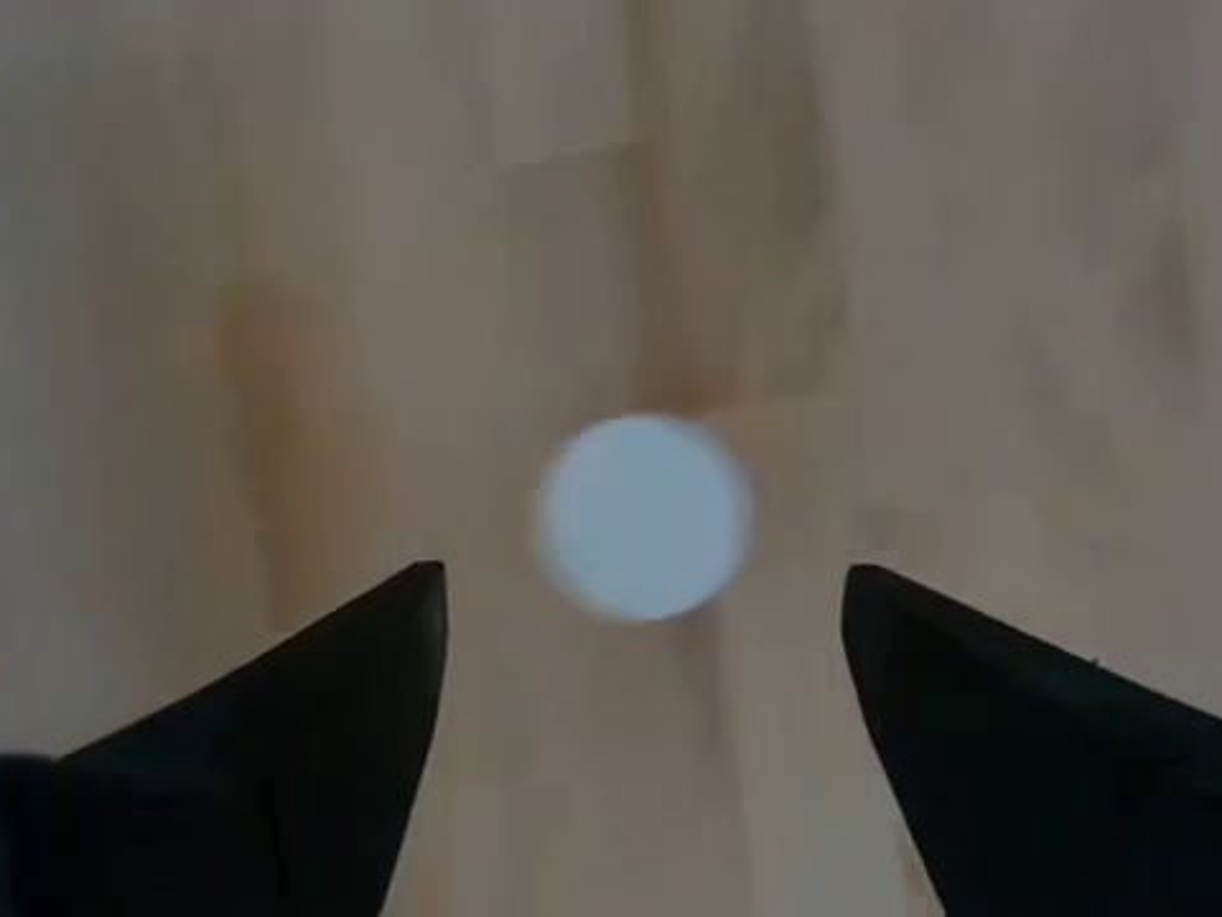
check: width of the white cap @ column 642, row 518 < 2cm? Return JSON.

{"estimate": false}

